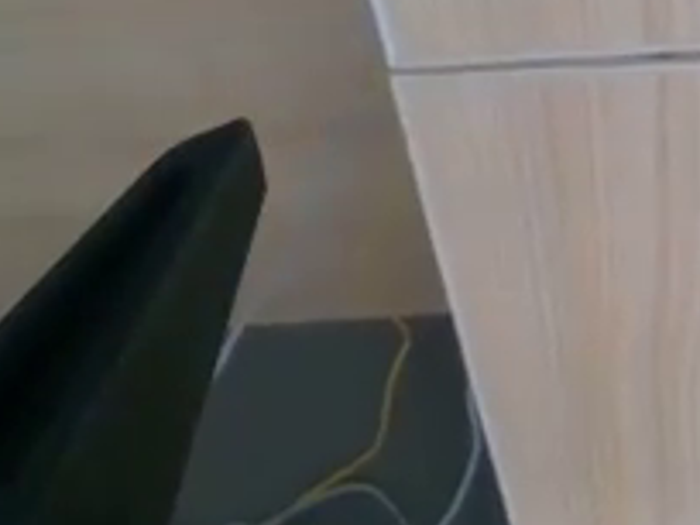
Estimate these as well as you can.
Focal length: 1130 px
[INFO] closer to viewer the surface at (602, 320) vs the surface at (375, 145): surface at (602, 320)
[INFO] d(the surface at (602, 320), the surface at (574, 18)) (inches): 6.2
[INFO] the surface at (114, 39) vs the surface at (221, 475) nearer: surface at (114, 39)
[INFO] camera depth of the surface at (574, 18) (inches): 15.3
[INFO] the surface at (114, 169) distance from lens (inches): 45.7
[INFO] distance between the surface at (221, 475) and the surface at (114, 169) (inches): 13.0
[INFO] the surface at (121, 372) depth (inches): 3.6
